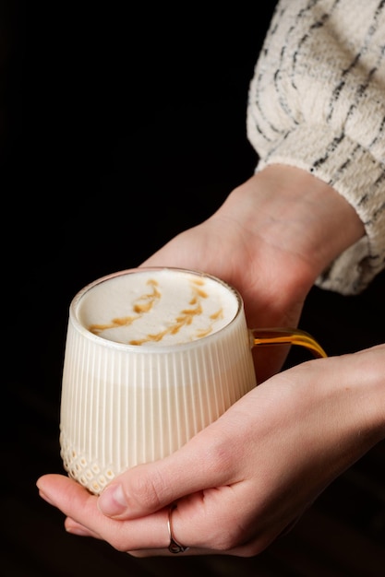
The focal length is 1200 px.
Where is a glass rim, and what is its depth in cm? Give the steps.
Location: (148, 346)
Opposite edges: (68, 316), (242, 305)
Size in pixels = sqrt((242 - 68)^2 + (316 - 305)^2) = 174 px
Actual size: about 7.6 cm
Distance = focal length * actual size / size in pixels = 1200 * 7.6 / 174 = 52.4 cm
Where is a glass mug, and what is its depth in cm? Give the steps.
Location: (152, 367)
Opposite edges: (60, 450), (237, 293)
Size in pixels = sqrt((237 - 60)^2 + (450 - 293)^2) = 237 px
Actual size: about 10.3 cm
Distance = focal length * actual size / size in pixels = 1200 * 10.3 / 237 = 52.2 cm
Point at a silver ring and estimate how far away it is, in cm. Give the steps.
Location: (173, 540)
Opposite edges: (170, 505), (177, 552)
Size in pixels = sqrt((177 - 170)^2 + (552 - 505)^2) = 48 px
Actual size: about 2.2 cm
Distance = focal length * actual size / size in pixels = 1200 * 2.2 / 48 = 55.0 cm
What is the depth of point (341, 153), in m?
0.628
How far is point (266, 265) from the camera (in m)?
0.625
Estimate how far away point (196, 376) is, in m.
0.511
